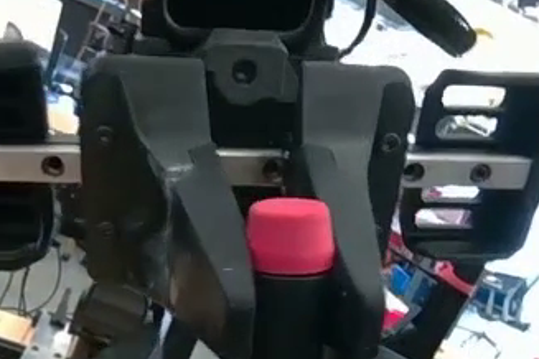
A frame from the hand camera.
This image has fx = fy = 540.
1. Jaw opening for the red cap at (x=289, y=236)? Use centimetres.
roughly 1.4 centimeters
2. Depth reading at the red cap at (x=289, y=236)? Use centimetres.
roughly 8.4 centimeters
